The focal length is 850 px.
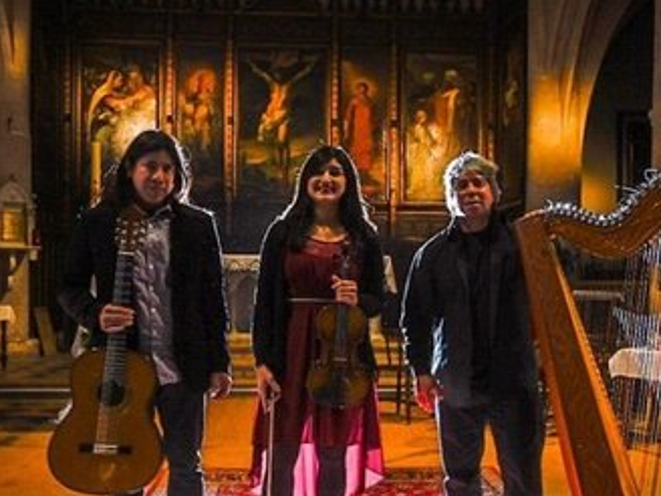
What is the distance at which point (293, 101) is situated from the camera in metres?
14.4

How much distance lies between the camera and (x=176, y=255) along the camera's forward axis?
10.2 feet

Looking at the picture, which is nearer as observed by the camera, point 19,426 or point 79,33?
point 19,426

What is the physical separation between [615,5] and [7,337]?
31.4ft

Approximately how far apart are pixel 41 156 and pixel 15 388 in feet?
18.3

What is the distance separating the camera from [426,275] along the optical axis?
10.7ft

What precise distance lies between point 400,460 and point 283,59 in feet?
32.5

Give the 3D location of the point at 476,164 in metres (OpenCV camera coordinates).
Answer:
(0.54, -0.31, 3.16)

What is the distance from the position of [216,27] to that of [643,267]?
40.0ft

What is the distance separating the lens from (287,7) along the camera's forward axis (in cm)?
1458

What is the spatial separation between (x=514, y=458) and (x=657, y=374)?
26.8 inches

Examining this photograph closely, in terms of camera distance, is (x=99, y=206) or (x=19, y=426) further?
(x=19, y=426)

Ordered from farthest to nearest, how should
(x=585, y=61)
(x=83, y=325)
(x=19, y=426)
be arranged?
1. (x=585, y=61)
2. (x=19, y=426)
3. (x=83, y=325)

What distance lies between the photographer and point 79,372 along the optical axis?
2902 mm

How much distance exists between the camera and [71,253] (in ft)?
10.3

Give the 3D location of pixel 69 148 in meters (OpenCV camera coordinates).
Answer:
(-4.21, -1.60, 13.81)

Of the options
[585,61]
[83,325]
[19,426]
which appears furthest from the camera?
[585,61]

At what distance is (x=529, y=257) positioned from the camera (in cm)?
290

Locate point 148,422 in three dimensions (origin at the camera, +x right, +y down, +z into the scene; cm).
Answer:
(-62, 60, 289)

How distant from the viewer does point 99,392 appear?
114 inches

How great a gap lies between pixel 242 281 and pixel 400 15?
5.66 m

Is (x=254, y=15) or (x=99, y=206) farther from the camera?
(x=254, y=15)

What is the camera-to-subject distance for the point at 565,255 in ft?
34.4
